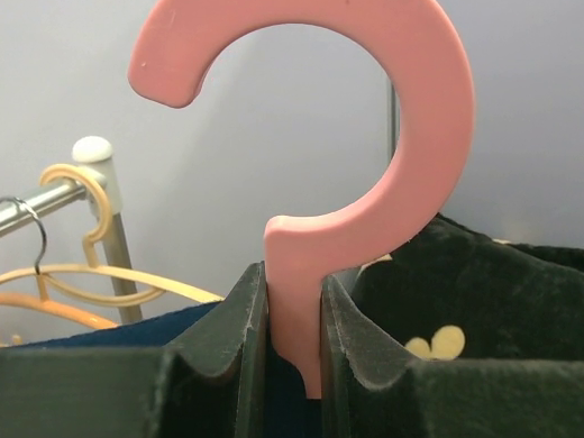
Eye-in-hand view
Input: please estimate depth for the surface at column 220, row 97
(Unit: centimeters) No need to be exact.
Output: approx. 60 centimeters
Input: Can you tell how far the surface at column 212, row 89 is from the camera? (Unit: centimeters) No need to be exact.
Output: approx. 59 centimeters
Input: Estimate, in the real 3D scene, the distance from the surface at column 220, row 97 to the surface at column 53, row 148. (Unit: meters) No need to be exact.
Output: approx. 0.22 meters
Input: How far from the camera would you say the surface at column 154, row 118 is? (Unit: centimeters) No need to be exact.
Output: approx. 55 centimeters
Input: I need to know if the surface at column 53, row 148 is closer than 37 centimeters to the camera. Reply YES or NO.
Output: NO
